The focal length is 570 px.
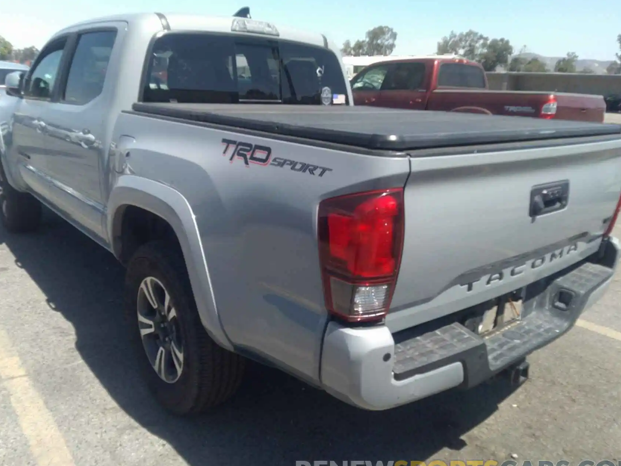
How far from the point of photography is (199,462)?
2640 mm

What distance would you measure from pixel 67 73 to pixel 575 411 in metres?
3.98

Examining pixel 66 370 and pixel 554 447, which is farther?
pixel 66 370

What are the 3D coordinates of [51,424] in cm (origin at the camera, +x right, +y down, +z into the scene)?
(-130, 96, 286)

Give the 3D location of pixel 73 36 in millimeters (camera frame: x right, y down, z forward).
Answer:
(-1721, -1429, 4146)

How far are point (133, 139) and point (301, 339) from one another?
1.57m

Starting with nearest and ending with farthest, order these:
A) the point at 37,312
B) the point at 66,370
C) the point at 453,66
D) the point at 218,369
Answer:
the point at 218,369 → the point at 66,370 → the point at 37,312 → the point at 453,66

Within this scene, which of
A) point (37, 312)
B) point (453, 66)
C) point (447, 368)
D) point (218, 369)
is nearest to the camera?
point (447, 368)

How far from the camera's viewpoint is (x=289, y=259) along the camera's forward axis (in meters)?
2.05

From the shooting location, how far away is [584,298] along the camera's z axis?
2.81 m

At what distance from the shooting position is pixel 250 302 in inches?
88.8

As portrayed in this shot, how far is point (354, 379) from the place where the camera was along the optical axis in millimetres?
1918

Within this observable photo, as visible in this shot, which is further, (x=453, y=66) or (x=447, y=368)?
(x=453, y=66)

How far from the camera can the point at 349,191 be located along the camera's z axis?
1870 millimetres

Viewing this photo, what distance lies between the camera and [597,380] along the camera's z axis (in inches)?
136

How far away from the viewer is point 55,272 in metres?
4.88

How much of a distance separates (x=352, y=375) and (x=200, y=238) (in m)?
0.92

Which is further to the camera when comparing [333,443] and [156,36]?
[156,36]

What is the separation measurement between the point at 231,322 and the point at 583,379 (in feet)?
7.57

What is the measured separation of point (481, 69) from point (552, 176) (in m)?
10.1

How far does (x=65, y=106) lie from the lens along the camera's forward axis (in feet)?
13.0

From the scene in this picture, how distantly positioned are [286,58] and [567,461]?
3133mm

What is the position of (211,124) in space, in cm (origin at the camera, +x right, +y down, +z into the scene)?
(-44, -48, 252)
